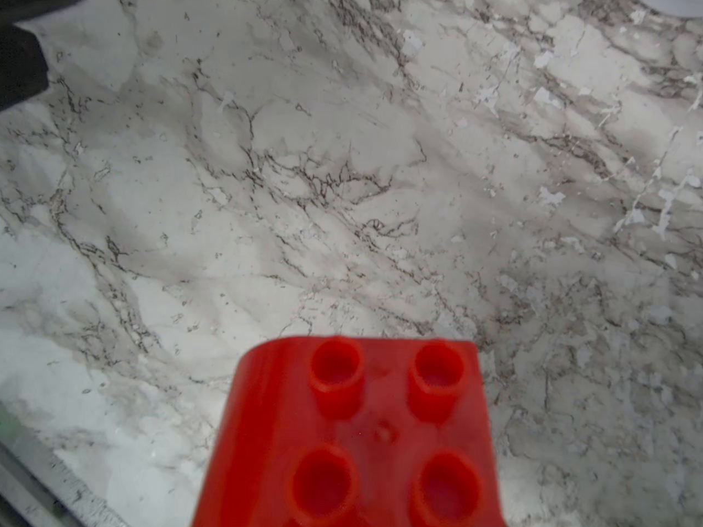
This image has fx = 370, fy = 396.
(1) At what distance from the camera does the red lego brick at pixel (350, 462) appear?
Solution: 5.5 cm from the camera.
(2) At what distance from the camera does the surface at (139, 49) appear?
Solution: 25.6 cm from the camera.
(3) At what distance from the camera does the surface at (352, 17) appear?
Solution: 24.5 cm from the camera.
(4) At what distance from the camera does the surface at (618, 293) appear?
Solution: 19.6 cm from the camera.
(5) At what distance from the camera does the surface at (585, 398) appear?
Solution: 18.7 cm from the camera.
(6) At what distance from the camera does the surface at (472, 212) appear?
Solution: 21.3 cm from the camera.
